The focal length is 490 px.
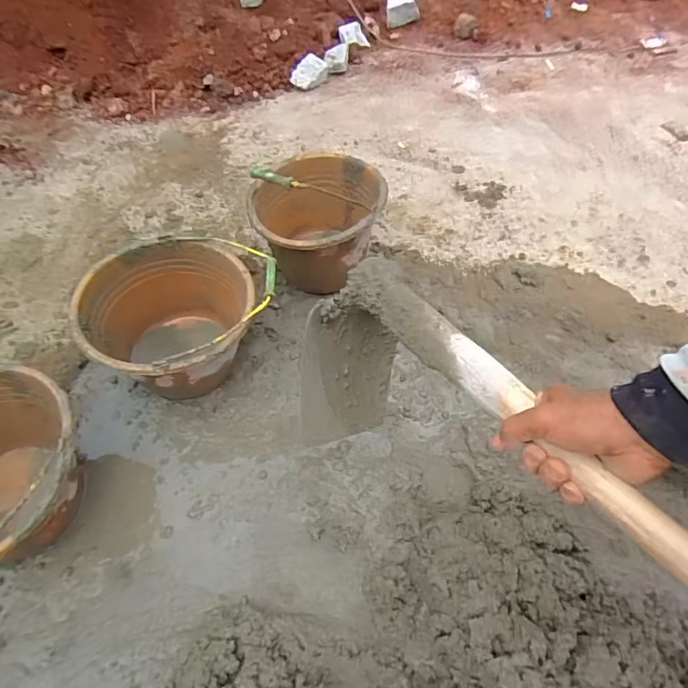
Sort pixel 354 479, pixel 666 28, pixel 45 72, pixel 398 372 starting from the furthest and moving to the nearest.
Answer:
pixel 666 28, pixel 45 72, pixel 398 372, pixel 354 479

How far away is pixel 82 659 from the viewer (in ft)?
2.181

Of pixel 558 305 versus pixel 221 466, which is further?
pixel 558 305

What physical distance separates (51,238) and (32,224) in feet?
0.272

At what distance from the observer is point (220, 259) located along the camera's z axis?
2.708 ft

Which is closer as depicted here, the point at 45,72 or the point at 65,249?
the point at 65,249

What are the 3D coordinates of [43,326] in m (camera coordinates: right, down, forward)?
(-0.578, -0.034, 0.935)

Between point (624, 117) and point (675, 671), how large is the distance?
54.62 inches

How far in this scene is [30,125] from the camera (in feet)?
4.437

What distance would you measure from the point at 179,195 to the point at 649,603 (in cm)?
122.1

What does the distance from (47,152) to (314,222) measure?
30.86 inches

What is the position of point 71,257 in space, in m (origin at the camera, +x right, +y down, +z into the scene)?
(-0.602, -0.192, 1.072)

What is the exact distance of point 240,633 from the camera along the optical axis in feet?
2.126

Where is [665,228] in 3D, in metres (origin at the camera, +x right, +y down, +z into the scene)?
(0.775, -0.278, 1.171)

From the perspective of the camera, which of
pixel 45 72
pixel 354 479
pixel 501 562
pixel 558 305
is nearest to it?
pixel 501 562

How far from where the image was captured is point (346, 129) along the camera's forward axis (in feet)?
4.531

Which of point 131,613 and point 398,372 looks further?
point 398,372

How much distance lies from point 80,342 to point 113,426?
188 millimetres

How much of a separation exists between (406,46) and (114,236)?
1.178 meters

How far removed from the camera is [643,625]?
647mm

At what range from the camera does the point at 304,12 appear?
1580mm

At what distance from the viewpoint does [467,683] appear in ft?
1.895

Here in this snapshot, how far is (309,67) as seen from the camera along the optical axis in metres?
1.477
